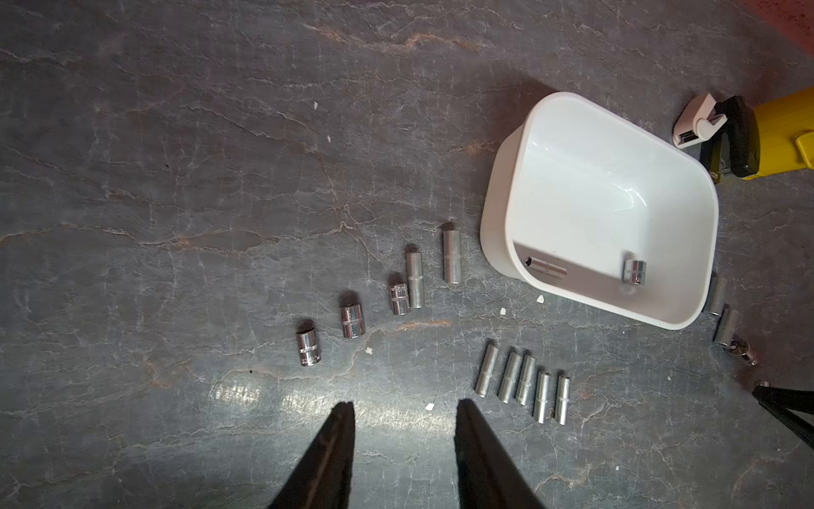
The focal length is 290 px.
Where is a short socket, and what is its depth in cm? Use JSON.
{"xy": [352, 311], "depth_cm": 23.9}
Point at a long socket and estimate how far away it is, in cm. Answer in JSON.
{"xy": [487, 366], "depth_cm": 28.3}
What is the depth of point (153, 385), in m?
0.21
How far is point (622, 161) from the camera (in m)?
0.30
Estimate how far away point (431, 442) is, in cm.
27.4
